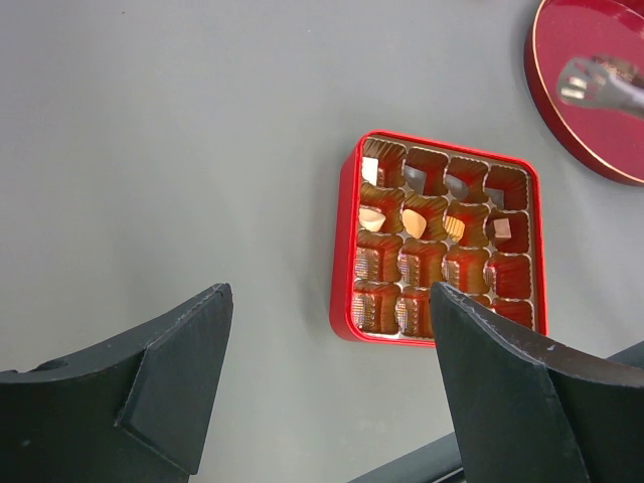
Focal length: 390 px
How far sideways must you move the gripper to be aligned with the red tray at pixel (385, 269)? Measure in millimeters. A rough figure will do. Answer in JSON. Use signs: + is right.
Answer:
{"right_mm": 51}
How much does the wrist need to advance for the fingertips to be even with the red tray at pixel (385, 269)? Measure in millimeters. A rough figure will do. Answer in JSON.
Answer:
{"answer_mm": 133}
